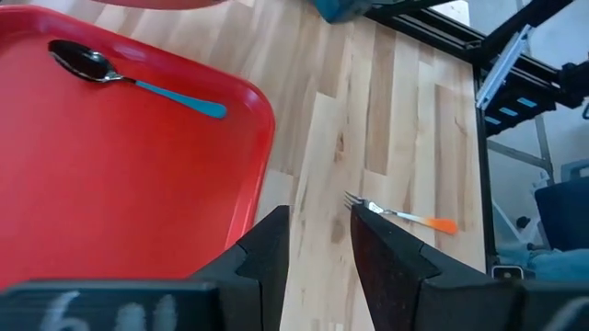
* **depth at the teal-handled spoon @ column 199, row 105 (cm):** 38
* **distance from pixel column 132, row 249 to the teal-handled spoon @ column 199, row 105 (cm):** 19
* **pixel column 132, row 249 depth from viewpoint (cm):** 31
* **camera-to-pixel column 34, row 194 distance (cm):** 30
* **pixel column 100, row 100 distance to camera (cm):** 35
